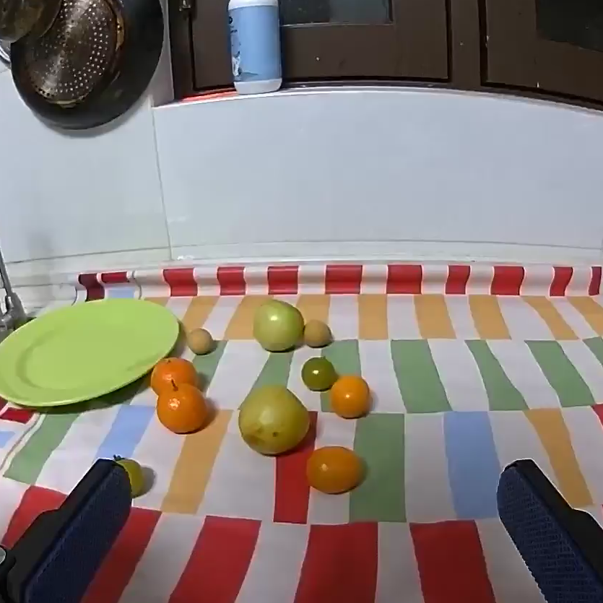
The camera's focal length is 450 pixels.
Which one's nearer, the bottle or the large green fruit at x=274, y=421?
The large green fruit.
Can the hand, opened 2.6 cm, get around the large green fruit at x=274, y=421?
No.
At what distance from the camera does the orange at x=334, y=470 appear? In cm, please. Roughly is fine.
27 cm.
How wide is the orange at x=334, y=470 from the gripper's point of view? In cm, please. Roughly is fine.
4 cm.
